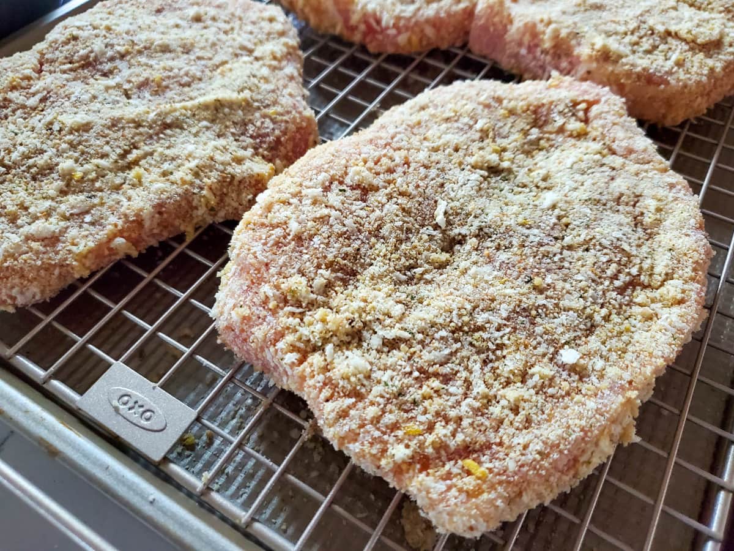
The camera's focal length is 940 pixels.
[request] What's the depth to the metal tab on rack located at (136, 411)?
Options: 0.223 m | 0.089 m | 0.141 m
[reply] 0.223 m
